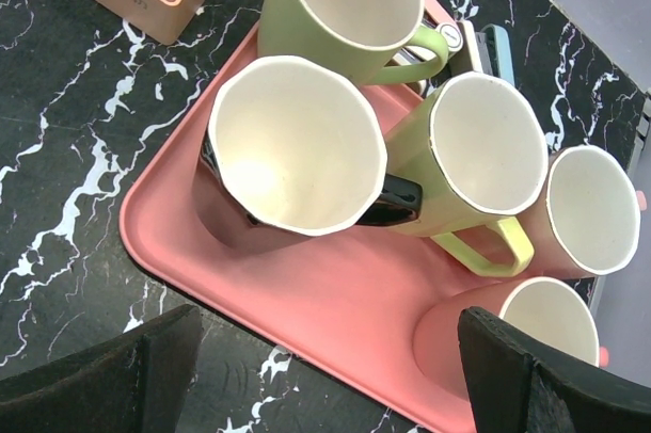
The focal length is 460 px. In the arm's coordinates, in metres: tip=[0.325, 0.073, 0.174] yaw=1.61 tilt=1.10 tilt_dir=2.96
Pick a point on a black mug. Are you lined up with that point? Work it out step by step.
Black mug: at (287, 144)
Where the gripper would land if it went straight down: (235, 331)
Offset right in the picture ~ 0.002 m
Offset up in the picture ~ 0.085 m
Picture right, in the arm's axes = (cos(yaw), sin(yaw)) = (cos(1.61), sin(1.61)) = (-0.039, 0.999)
Picture up, in the arm's axes = (-sin(yaw), cos(yaw)) = (-0.999, -0.039)
Move = offset right * picture right + offset up * picture up = 0.002 * (-0.039, 0.999) + 0.085 * (-0.999, -0.039) = (-0.085, -0.001) m
Goal = tip + move = (0.325, 0.073) + (-0.085, -0.001) = (0.240, 0.072) m
Distance to move = sqrt((-0.085)**2 + (-0.001)**2) = 0.085 m
Lined up (within 0.02 m)? 0.085 >= 0.02, so no
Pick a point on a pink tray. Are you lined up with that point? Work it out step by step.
Pink tray: at (324, 277)
Where the gripper would land if it went straight down: (235, 331)
Offset right in the picture ~ 0.059 m
Offset up in the picture ~ 0.038 m
Picture right, in the arm's axes = (cos(yaw), sin(yaw)) = (cos(1.61), sin(1.61)) = (-0.039, 0.999)
Picture up, in the arm's axes = (-sin(yaw), cos(yaw)) = (-0.999, -0.039)
Move = offset right * picture right + offset up * picture up = 0.059 * (-0.039, 0.999) + 0.038 * (-0.999, -0.039) = (-0.040, 0.057) m
Goal = tip + move = (0.325, 0.073) + (-0.040, 0.057) = (0.285, 0.130) m
Distance to move = sqrt((-0.040)**2 + 0.057**2) = 0.070 m
Lined up (within 0.02 m)? 0.070 >= 0.02, so no
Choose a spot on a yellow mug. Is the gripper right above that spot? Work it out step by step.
Yellow mug: at (486, 144)
Where the gripper would land if it went straight down: (235, 331)
Offset right in the picture ~ 0.128 m
Offset up in the picture ~ 0.110 m
Picture right, in the arm's axes = (cos(yaw), sin(yaw)) = (cos(1.61), sin(1.61)) = (-0.039, 0.999)
Picture up, in the arm's axes = (-sin(yaw), cos(yaw)) = (-0.999, -0.039)
Move = offset right * picture right + offset up * picture up = 0.128 * (-0.039, 0.999) + 0.110 * (-0.999, -0.039) = (-0.115, 0.124) m
Goal = tip + move = (0.325, 0.073) + (-0.115, 0.124) = (0.210, 0.197) m
Distance to move = sqrt((-0.115)**2 + 0.124**2) = 0.169 m
Lined up (within 0.02 m)? 0.169 >= 0.02, so no
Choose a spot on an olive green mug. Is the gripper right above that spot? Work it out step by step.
Olive green mug: at (368, 26)
Where the gripper would land if it went straight down: (235, 331)
Offset right in the picture ~ 0.055 m
Offset up in the picture ~ 0.176 m
Picture right, in the arm's axes = (cos(yaw), sin(yaw)) = (cos(1.61), sin(1.61)) = (-0.039, 0.999)
Picture up, in the arm's axes = (-sin(yaw), cos(yaw)) = (-0.999, -0.039)
Move = offset right * picture right + offset up * picture up = 0.055 * (-0.039, 0.999) + 0.176 * (-0.999, -0.039) = (-0.178, 0.048) m
Goal = tip + move = (0.325, 0.073) + (-0.178, 0.048) = (0.147, 0.121) m
Distance to move = sqrt((-0.178)**2 + 0.048**2) = 0.184 m
Lined up (within 0.02 m)? 0.184 >= 0.02, so no
